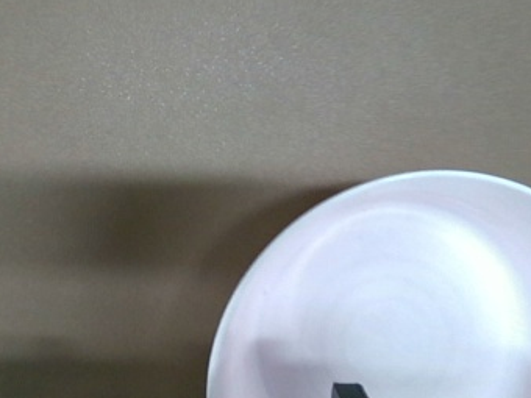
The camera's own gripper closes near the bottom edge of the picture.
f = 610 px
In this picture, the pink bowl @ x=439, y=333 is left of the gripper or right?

Right

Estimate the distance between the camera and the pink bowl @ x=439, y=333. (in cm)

20.3 cm

